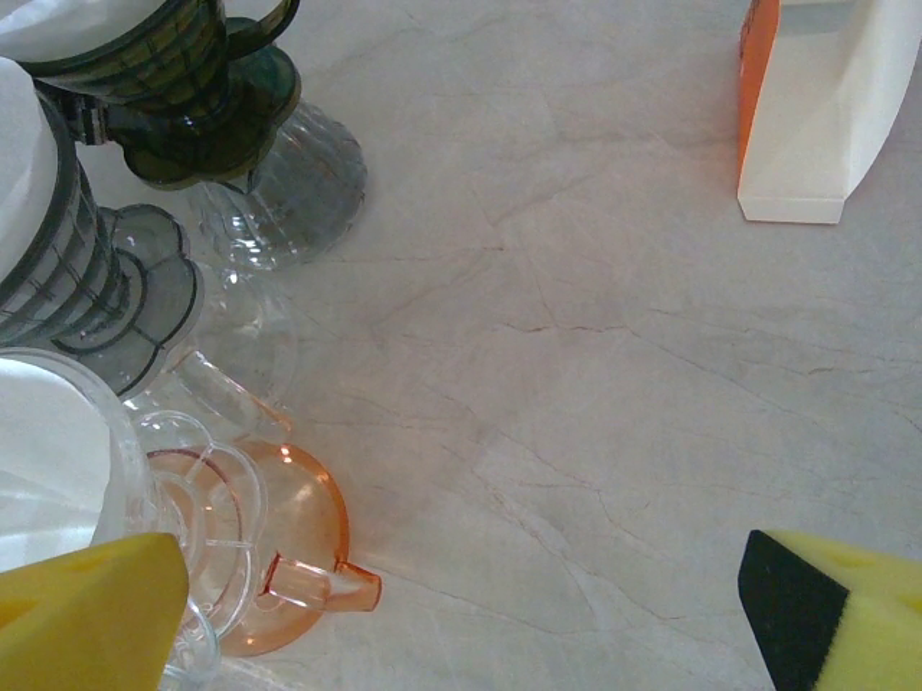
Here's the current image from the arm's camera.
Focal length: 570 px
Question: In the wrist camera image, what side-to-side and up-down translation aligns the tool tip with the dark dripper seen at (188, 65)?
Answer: left: 10.7 cm; up: 7.5 cm

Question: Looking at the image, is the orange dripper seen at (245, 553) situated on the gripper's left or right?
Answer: left

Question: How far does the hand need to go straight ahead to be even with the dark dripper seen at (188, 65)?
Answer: 17.9 cm

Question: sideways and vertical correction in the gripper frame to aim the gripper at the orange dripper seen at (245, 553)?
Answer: left: 8.1 cm; down: 9.2 cm

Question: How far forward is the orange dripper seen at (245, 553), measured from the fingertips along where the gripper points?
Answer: 8.9 cm

